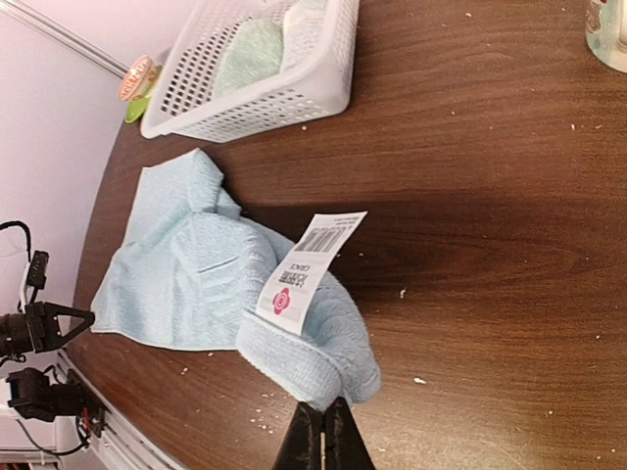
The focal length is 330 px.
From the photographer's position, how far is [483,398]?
0.19m

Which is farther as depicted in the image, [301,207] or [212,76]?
[212,76]

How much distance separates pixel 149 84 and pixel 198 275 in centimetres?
48.5

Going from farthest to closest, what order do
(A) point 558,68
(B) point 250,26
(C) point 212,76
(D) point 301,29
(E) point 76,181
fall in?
(E) point 76,181, (C) point 212,76, (B) point 250,26, (D) point 301,29, (A) point 558,68

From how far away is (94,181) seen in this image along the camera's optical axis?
0.69 meters

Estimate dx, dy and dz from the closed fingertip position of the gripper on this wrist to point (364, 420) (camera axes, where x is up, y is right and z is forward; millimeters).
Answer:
(-92, 35, 138)

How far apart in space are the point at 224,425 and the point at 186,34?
0.49 meters

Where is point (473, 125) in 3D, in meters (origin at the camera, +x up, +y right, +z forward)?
(0.090, 0.131, 0.250)

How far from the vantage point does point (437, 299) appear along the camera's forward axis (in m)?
0.23

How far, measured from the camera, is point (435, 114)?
0.27 m

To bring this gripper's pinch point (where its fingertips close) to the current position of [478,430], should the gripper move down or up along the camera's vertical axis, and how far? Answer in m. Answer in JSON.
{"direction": "down", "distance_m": 0.084}

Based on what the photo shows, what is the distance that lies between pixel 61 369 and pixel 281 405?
0.66 metres

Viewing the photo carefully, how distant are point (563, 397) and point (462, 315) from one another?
9.8cm

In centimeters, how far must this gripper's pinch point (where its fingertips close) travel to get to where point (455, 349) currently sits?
15.8

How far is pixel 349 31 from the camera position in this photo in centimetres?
29.4

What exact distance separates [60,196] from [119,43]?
15.67 inches

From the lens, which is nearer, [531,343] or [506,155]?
[531,343]

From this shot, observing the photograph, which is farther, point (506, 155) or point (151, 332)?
point (151, 332)

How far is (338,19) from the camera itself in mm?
225

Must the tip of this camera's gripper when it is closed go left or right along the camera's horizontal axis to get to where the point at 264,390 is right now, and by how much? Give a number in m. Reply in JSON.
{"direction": "left", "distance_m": 0.053}

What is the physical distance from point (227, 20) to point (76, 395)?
0.70 meters

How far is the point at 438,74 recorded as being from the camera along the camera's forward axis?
28.0 cm

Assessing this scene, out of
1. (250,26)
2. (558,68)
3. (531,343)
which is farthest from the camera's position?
(250,26)

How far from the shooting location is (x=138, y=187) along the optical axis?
52.8 centimetres

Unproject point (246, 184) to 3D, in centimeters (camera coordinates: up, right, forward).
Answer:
(5.6, -8.2, 37.2)

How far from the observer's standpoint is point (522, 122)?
22.7 cm

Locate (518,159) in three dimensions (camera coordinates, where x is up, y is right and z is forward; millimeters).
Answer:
(58, 156, 223)
